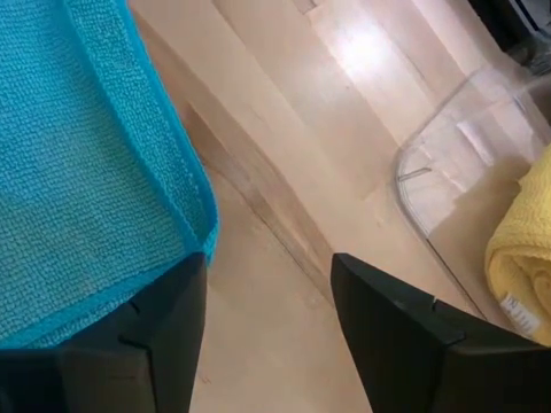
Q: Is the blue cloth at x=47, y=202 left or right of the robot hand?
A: left
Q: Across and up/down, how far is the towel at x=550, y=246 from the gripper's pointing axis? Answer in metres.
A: 0.135 to the right; 0.025 down
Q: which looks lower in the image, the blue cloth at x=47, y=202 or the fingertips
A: the fingertips
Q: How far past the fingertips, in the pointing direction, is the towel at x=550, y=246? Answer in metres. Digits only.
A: 0.062
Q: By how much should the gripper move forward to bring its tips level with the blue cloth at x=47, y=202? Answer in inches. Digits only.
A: 1.1
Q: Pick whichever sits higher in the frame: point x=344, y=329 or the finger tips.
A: the finger tips
